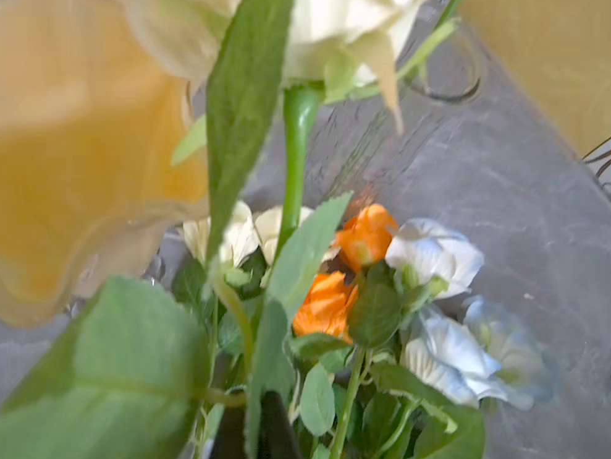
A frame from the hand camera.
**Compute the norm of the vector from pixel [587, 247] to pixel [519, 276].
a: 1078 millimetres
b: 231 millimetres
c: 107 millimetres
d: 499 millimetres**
c

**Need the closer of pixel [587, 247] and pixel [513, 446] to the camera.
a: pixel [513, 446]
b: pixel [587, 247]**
a

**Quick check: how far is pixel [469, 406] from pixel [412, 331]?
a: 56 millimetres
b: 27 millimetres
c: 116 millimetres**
a

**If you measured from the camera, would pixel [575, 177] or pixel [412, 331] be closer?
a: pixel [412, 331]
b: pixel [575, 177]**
a

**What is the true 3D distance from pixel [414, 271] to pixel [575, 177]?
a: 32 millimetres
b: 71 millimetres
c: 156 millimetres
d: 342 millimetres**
d

